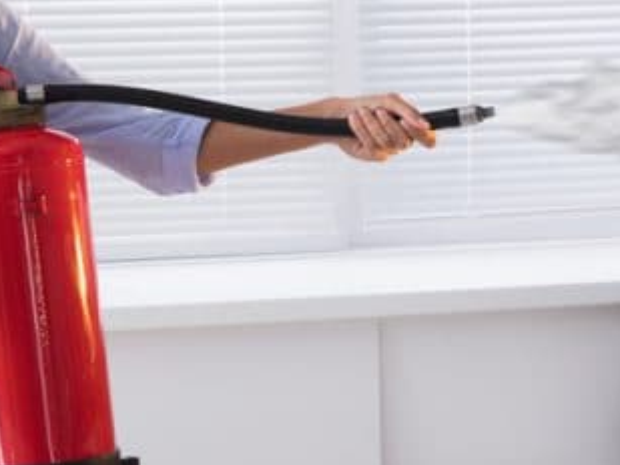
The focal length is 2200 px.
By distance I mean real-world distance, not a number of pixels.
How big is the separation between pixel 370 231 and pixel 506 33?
0.39m

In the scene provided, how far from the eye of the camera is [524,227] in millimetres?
3631

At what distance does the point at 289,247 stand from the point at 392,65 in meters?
0.34

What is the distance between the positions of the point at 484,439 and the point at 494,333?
170mm

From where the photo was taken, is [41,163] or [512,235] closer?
[41,163]

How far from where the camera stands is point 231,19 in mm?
3488

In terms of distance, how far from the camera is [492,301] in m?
3.28

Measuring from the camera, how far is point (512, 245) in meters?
3.63

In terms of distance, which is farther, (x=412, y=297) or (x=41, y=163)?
(x=412, y=297)

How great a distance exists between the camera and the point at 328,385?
330 cm

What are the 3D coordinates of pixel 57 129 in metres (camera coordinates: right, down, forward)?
(-0.27, -0.11, 2.38)

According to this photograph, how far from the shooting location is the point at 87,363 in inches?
83.5

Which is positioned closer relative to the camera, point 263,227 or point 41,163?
point 41,163

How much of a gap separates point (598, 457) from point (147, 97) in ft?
4.95

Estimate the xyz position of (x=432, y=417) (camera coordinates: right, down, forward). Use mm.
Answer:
(187, 284, 3366)

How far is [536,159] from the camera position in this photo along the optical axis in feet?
11.9

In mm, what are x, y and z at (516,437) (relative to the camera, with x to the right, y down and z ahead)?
(319, 318, 3394)

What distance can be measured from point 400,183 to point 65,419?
1566mm

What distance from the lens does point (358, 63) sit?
3.53m

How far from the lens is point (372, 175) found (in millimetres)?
3580

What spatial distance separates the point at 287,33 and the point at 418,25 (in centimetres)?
22
